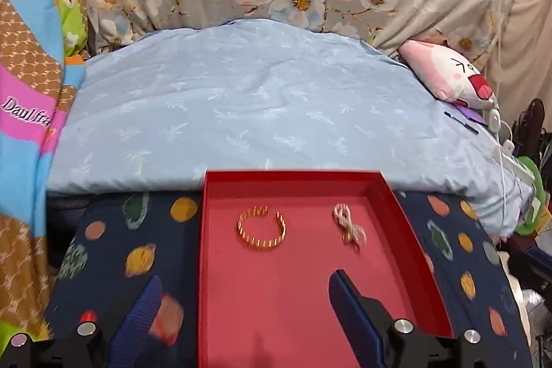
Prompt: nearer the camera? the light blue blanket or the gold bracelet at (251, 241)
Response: the gold bracelet

